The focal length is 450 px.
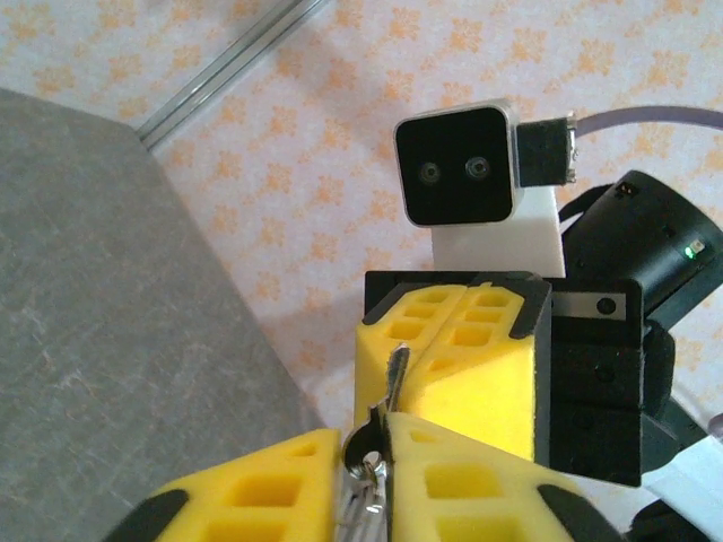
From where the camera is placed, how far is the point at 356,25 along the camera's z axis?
2.304ft

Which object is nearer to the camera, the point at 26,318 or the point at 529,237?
the point at 529,237

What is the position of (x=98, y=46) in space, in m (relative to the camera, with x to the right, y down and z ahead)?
(-0.337, -0.295, 0.576)

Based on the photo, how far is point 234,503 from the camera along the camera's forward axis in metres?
0.067

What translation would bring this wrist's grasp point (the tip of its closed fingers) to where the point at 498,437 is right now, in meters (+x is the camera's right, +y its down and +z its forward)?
(0.032, 0.004, 0.010)

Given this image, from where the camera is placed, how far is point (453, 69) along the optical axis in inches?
26.62

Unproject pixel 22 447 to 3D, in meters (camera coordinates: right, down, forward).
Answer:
(-0.256, 0.135, 0.337)

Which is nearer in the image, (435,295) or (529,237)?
(435,295)

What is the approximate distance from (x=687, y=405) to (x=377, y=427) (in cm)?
76.3

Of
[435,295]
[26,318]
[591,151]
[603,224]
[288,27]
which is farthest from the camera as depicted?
[288,27]

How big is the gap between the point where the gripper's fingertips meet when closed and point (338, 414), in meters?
0.714

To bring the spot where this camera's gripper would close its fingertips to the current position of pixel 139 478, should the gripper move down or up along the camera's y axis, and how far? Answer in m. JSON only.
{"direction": "down", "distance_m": 0.155}

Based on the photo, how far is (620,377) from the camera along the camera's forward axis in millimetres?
146

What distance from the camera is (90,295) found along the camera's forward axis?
47.7 centimetres

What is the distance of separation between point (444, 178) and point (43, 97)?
0.658 meters

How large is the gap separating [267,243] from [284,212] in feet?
0.202

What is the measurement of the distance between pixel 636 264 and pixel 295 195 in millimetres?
613

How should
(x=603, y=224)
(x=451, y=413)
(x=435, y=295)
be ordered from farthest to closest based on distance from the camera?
1. (x=603, y=224)
2. (x=435, y=295)
3. (x=451, y=413)

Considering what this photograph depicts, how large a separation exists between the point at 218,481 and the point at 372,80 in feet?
2.374

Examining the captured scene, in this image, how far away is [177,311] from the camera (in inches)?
23.09

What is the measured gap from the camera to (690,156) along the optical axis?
620 millimetres

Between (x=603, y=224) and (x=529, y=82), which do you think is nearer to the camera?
(x=603, y=224)

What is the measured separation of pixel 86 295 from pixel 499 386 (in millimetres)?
490

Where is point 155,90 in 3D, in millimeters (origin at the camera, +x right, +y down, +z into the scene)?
(-325, -294, 714)

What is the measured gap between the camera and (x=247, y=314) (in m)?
0.736

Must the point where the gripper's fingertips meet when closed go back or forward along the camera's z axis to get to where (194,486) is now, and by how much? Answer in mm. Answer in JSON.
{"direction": "back", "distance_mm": 27}

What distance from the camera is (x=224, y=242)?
79.4 cm
